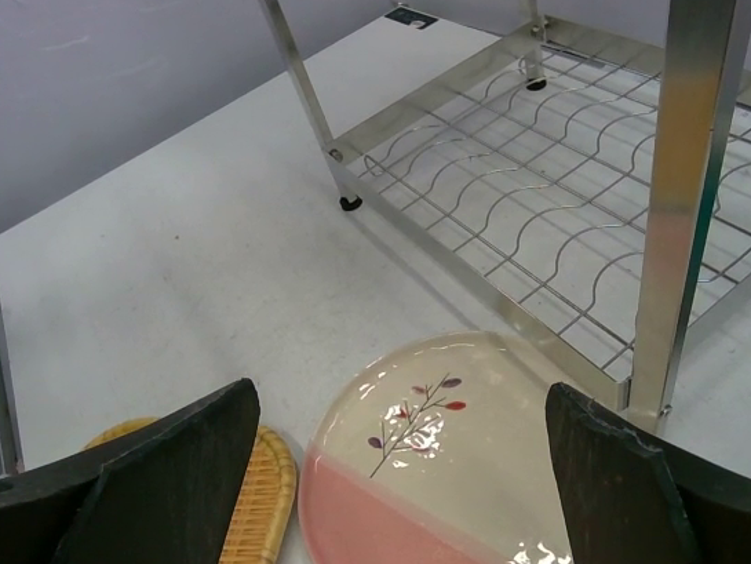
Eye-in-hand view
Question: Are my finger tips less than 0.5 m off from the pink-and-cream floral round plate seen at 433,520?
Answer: Yes.

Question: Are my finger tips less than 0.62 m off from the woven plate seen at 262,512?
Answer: Yes.

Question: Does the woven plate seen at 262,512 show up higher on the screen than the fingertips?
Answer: No.

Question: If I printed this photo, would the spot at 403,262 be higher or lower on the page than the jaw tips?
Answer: Higher.

